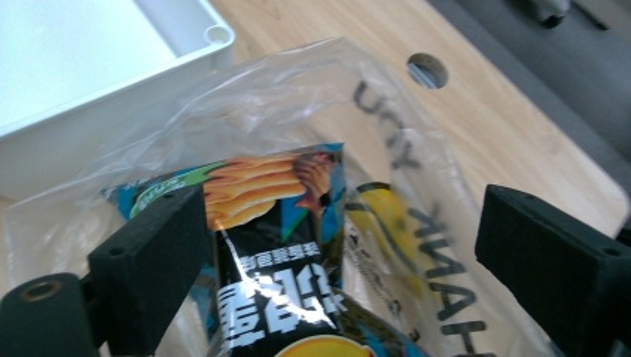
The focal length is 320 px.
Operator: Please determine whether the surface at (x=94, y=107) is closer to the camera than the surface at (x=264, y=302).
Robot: nope
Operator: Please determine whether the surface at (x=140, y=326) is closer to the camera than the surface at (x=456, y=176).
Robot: yep
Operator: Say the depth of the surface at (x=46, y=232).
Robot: 18.7 cm
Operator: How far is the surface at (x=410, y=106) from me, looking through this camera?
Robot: 19.8 cm
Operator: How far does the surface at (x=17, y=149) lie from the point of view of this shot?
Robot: 17.4 cm
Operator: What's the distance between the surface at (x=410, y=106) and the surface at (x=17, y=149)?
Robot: 22.3 cm
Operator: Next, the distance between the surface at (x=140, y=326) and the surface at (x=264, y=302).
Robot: 6.7 cm
